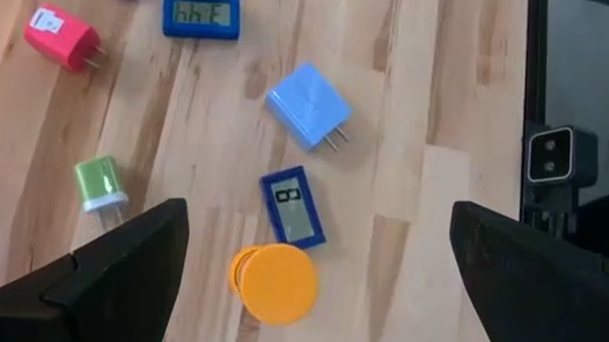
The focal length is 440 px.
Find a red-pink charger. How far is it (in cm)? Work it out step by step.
Position in the image: (61, 38)
Endpoints: (49, 59), (75, 16)
Size in pixels = sqrt((75 - 49)^2 + (59 - 16)^2) = 50 px
Real size: about 3.7 cm
Depth = focal length * real size / size in pixels = 440 * 3.7 / 50 = 32.6 cm
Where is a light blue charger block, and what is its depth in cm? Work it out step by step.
Position in the image: (310, 107)
Endpoints: (285, 77), (332, 133)
Size in pixels = sqrt((332 - 285)^2 + (133 - 77)^2) = 73 px
Real size: about 5.7 cm
Depth = focal length * real size / size in pixels = 440 * 5.7 / 73 = 34.4 cm
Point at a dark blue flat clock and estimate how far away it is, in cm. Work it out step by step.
Position in the image: (292, 208)
Endpoints: (268, 217), (315, 203)
Size in pixels = sqrt((315 - 268)^2 + (217 - 203)^2) = 49 px
Real size: about 3.8 cm
Depth = focal length * real size / size in pixels = 440 * 3.8 / 49 = 34.1 cm
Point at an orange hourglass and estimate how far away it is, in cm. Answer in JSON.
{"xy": [274, 280], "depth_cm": 24.2}
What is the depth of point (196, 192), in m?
0.341
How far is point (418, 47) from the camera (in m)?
0.401
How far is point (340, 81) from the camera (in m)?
0.381
